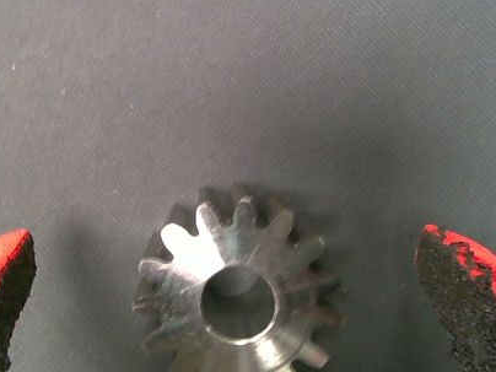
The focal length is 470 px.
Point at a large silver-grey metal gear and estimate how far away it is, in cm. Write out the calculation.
Location: (243, 335)
Opposite edges: (149, 324), (330, 278)
Apparent size = √((330 − 149)² + (324 − 278)²) = 187 px
Physical size ≈ 4.0 cm
Distance = focal length × physical size ÷ apparent size = 470 × 4.0 ÷ 187 = 10.1 cm
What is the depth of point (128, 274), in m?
0.12
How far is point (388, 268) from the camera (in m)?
0.12
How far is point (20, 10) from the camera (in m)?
0.12
